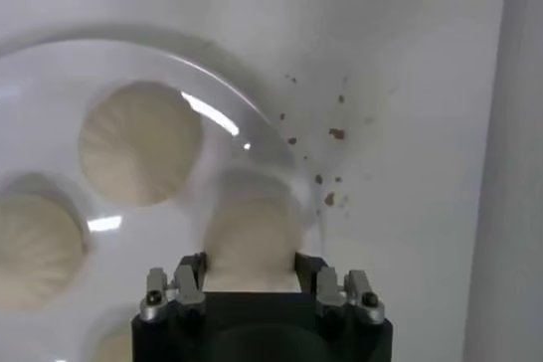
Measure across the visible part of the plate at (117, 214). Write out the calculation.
Real span ~ 21.7 cm
Edge pixels: (117, 42), (117, 321)
Span in the image = 321 - 42 = 279 px
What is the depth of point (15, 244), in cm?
22.1
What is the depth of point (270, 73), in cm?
27.5
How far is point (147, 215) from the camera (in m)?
0.265
